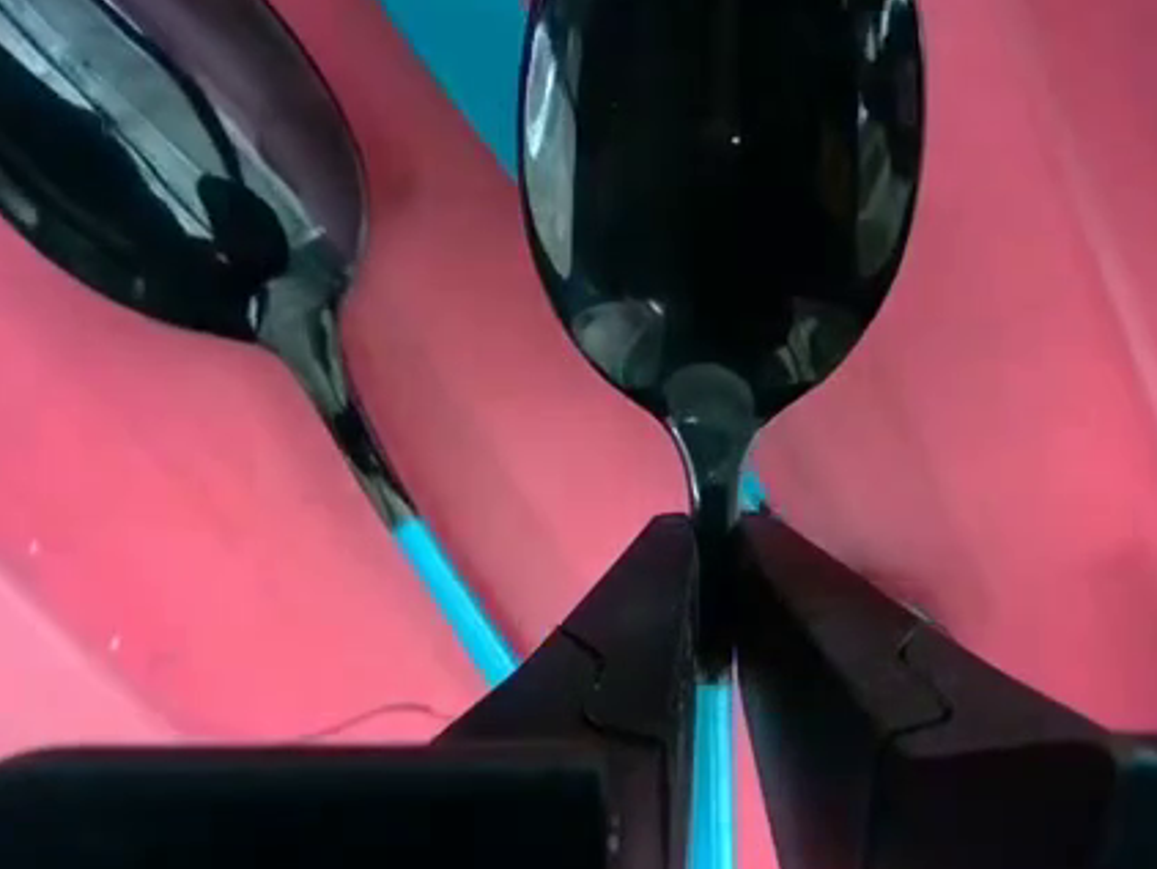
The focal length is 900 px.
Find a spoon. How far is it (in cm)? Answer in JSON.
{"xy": [111, 86], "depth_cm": 9.7}
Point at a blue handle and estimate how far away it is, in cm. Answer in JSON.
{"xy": [481, 645], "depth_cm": 14.4}
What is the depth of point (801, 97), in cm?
8.4
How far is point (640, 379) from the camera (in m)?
0.095
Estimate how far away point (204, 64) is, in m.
0.099
